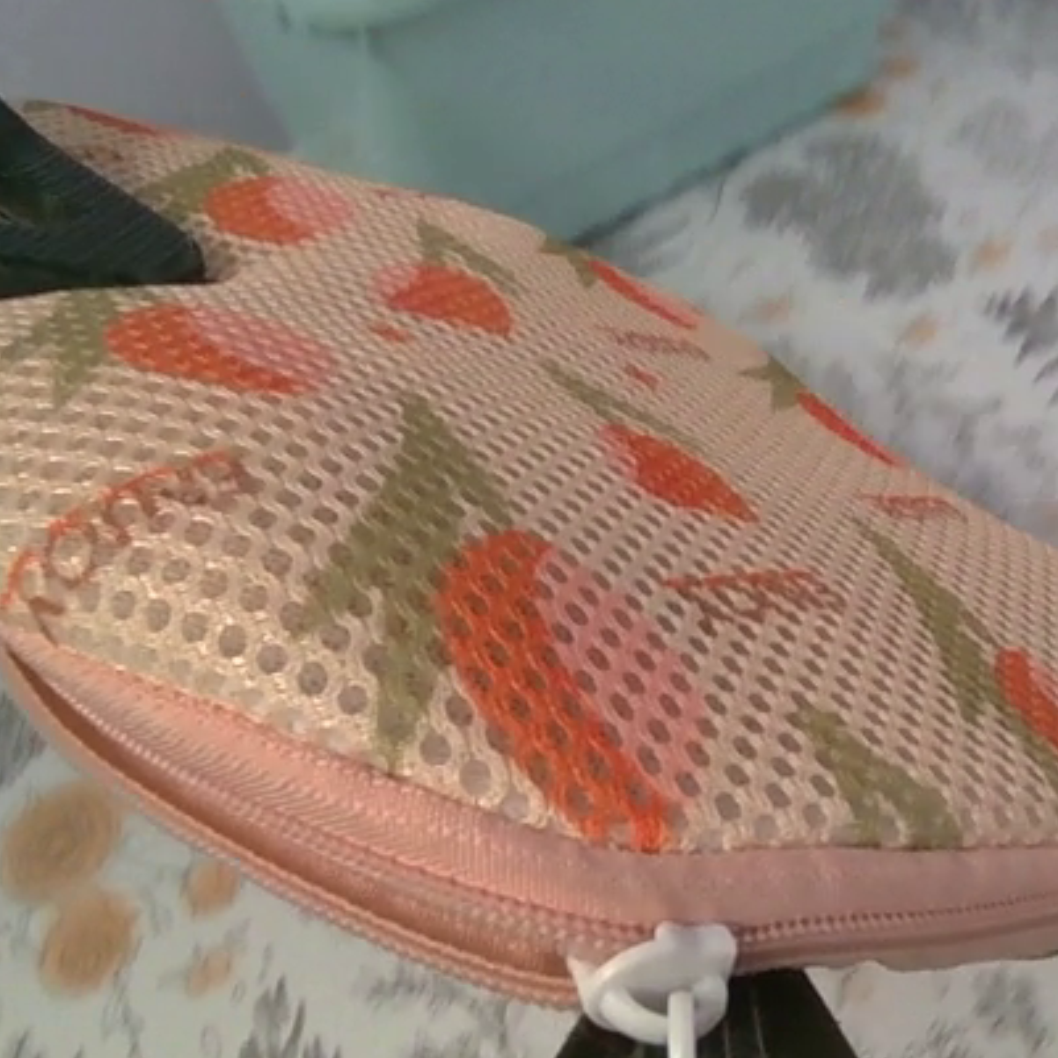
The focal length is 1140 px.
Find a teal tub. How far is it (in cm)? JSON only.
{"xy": [531, 91], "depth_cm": 43.7}
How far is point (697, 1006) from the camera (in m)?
0.077
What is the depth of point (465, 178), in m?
0.444
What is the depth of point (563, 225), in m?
0.497
